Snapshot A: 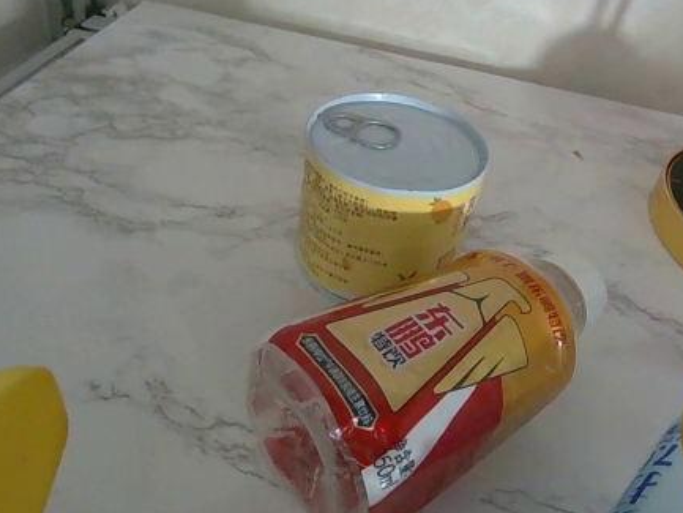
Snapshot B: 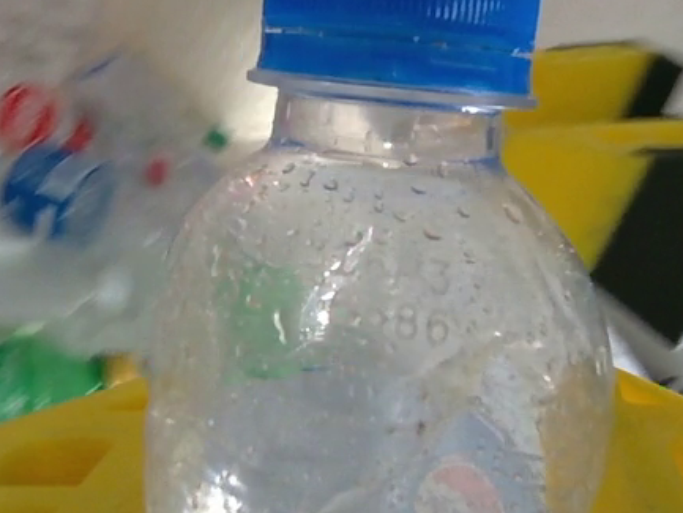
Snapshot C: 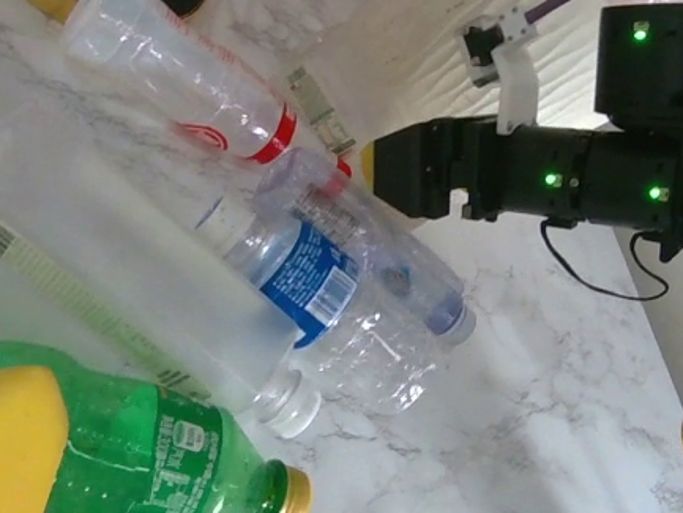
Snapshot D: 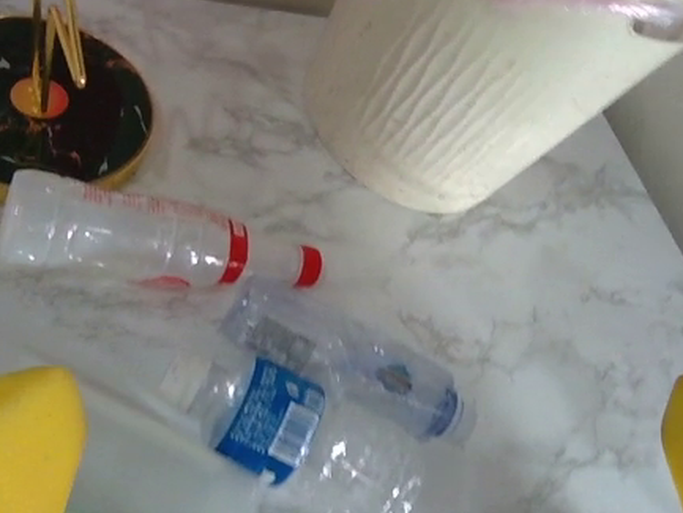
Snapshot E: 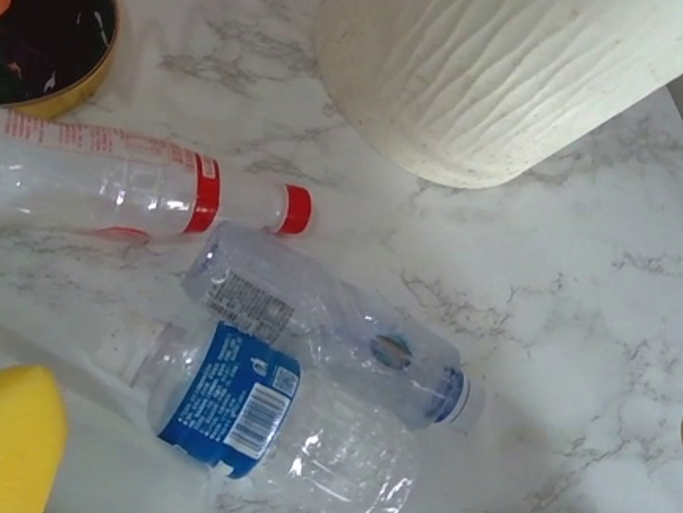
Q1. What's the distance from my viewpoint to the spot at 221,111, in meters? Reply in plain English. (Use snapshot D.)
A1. Its depth is about 0.51 m.

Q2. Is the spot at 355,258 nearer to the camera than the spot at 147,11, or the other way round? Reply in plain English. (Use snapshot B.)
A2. The spot at 355,258 is in front.

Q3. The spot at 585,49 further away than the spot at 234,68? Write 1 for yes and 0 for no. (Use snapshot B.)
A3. 0

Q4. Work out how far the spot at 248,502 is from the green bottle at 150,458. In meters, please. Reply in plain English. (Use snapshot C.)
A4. About 0.05 m, straight-line.

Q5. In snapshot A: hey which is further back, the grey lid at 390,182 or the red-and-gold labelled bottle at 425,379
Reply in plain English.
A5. It would be the grey lid.

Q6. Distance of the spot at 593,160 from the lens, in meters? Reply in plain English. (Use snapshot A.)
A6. It's roughly 0.37 m from the lens.

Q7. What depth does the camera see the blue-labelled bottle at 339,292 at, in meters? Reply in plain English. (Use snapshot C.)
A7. About 0.35 m from the camera.

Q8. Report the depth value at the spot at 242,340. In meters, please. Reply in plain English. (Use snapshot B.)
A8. Looks like 0.07 m.

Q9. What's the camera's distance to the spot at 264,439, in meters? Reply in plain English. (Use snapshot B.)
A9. Maybe 0.07 m.

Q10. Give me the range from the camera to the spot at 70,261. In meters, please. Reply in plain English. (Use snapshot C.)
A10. The camera is 0.28 m from the spot at 70,261.

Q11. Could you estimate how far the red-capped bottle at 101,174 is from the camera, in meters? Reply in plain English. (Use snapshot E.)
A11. Somewhere near 0.30 m.

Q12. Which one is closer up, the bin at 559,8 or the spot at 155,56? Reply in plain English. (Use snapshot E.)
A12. The closer one is the bin at 559,8.

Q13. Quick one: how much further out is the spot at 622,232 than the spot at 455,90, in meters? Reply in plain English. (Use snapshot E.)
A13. By about 0.16 m.

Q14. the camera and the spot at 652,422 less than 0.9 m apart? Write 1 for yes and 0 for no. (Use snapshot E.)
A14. 1

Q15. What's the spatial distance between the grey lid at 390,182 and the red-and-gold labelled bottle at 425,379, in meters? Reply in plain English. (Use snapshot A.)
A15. The distance is about 0.08 m.

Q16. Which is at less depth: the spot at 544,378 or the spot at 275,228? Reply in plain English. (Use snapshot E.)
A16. Going with the spot at 275,228.

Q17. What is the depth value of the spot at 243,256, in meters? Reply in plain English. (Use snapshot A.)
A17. About 0.28 m from the camera.

